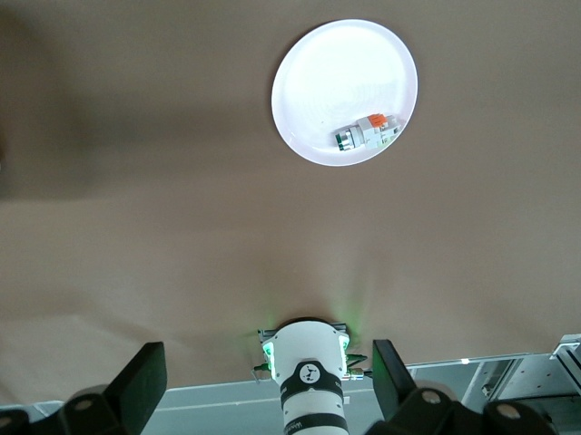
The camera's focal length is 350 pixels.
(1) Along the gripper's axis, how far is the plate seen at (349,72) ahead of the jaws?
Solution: 11.8 inches
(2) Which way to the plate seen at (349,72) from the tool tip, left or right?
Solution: Right
